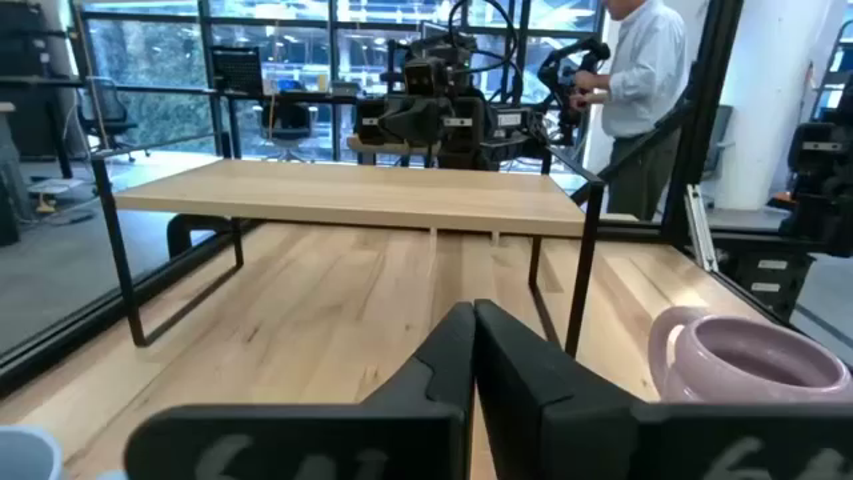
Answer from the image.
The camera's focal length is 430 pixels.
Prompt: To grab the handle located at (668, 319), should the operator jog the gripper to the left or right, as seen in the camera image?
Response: right

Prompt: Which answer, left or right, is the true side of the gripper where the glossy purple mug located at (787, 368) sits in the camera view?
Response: right

